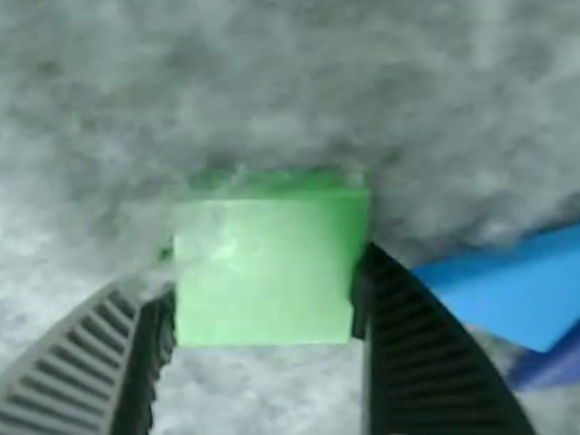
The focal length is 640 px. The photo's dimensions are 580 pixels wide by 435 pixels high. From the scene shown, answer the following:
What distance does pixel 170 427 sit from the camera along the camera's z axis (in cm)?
13.8

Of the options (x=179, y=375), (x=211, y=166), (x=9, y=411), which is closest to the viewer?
(x=9, y=411)

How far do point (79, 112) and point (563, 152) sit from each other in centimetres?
8.0

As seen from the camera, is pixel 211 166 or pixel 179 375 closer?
pixel 211 166

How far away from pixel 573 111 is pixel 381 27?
0.04 metres

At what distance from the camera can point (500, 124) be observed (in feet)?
0.35

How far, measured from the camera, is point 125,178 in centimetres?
10.3

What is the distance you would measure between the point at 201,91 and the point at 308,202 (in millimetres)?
24

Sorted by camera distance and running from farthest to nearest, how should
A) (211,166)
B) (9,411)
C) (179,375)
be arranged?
(179,375) > (211,166) > (9,411)

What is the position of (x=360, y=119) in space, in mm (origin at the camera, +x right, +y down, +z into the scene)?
(11, -16, 102)

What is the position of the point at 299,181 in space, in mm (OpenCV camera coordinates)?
(2, -6, 104)

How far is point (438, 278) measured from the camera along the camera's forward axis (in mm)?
117

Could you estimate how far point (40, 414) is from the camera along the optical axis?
0.08 meters

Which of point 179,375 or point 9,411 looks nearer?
point 9,411

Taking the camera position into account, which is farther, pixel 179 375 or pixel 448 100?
pixel 179 375

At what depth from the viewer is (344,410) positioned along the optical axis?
142mm

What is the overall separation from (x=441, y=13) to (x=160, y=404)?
3.66 inches

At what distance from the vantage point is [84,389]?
0.09 meters

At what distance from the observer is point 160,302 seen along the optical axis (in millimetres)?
107

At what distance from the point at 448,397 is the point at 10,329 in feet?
0.26

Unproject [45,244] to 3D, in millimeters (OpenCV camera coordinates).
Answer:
(-42, 5, 107)

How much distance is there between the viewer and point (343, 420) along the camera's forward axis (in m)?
0.14

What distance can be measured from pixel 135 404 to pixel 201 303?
0.02 metres
